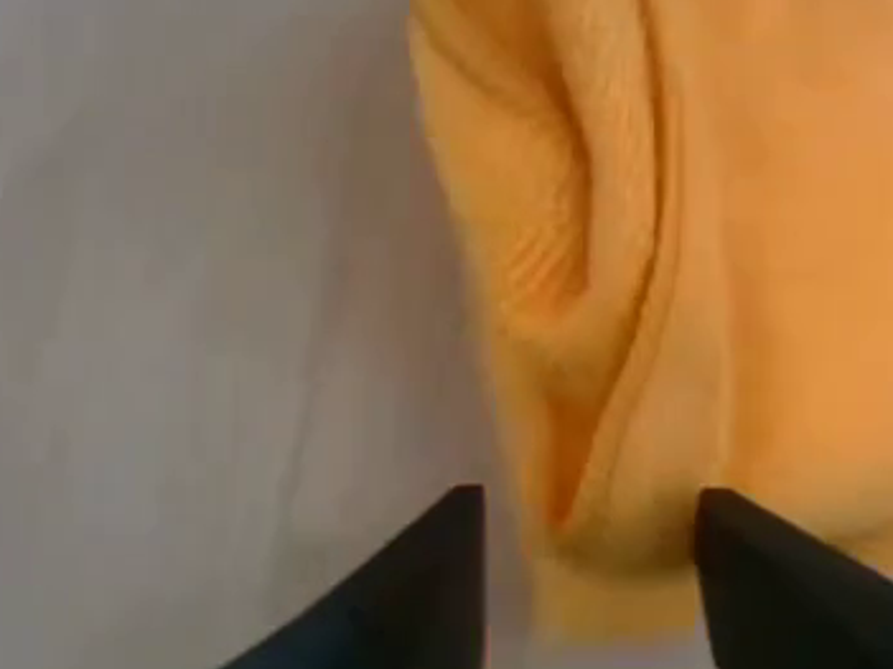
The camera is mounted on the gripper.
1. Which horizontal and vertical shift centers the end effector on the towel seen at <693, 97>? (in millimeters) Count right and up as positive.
[12, 54]
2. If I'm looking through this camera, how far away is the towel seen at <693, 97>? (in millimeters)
117
